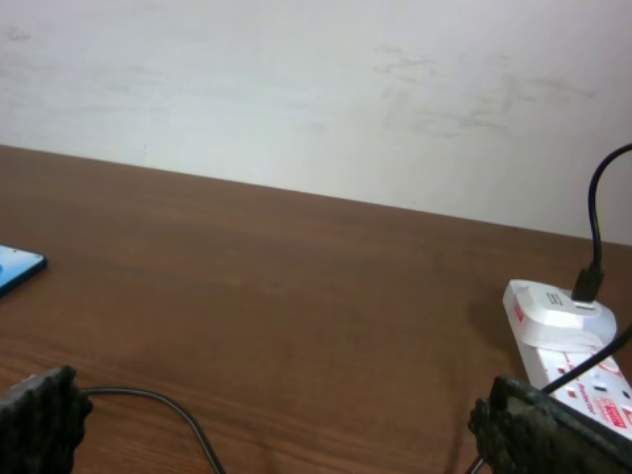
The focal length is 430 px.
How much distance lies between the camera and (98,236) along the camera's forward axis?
1.524 ft

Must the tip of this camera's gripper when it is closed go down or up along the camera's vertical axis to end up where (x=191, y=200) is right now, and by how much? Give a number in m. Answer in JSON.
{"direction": "up", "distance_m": 0.084}

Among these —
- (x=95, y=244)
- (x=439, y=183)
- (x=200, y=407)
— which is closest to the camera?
(x=200, y=407)

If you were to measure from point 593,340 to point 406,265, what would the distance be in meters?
0.193

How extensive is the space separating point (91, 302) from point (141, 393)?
0.121 m

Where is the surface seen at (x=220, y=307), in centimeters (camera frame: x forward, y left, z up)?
(38.6, 8.8, -6.4)

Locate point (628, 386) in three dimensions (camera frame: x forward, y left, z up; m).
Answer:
(0.334, -0.233, -0.112)

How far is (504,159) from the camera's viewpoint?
0.584 m

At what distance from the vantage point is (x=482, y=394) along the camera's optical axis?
13.24 inches

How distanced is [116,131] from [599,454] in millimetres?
699

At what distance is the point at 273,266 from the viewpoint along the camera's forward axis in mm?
455

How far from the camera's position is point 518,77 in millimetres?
533

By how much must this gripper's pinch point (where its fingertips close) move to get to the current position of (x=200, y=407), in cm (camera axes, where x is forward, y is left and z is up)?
(19.4, 7.2, -8.3)

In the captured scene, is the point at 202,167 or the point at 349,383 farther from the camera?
the point at 202,167

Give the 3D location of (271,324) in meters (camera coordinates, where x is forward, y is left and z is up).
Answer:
(0.375, 0.039, -0.077)

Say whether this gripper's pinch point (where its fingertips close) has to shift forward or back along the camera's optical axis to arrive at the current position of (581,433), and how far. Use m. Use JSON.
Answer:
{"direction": "back", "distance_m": 0.026}

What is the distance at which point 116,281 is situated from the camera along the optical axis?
399mm

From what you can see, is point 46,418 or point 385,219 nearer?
point 46,418

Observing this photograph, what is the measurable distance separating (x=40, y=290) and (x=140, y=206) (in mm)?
192

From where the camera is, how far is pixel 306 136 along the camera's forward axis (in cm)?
60.3

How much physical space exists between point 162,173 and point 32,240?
9.46 inches

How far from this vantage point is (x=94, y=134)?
645mm

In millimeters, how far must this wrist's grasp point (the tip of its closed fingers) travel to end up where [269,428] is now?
211

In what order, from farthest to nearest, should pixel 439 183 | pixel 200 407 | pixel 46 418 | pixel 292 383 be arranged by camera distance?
pixel 439 183, pixel 292 383, pixel 200 407, pixel 46 418

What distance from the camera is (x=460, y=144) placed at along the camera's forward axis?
58.1cm

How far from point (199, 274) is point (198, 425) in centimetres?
17.8
